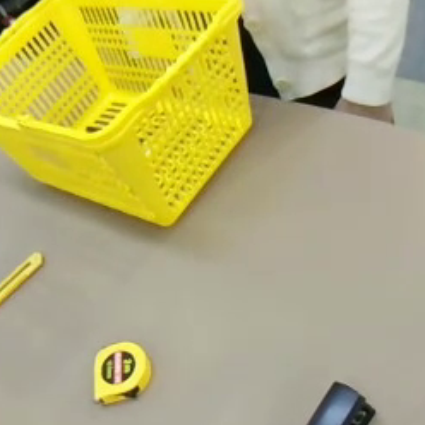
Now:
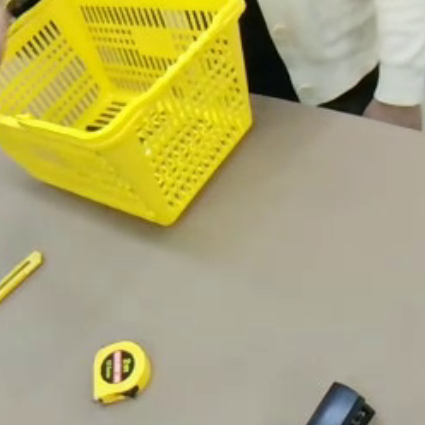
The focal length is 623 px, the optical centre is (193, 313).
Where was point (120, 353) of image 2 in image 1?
[121, 354]
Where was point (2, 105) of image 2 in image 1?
[2, 106]
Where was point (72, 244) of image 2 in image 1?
[73, 245]
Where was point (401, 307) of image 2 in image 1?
[401, 307]
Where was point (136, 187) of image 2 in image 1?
[136, 188]
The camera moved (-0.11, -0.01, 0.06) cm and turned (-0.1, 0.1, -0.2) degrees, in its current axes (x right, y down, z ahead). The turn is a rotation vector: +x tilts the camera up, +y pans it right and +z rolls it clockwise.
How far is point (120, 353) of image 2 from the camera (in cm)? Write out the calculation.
Same point in image 1: (121, 354)
Lens distortion: small
Without the rotation = (121, 354) rotated by (0.1, -0.1, 0.2) degrees = (120, 353)
Parallax in x = 120 − 120 = 0 px, too small to triangulate
Depth ≈ 64.0 cm
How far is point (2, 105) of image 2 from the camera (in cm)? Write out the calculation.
Same point in image 1: (2, 106)
Lens distortion: too large to triangulate
Depth ≈ 80.5 cm
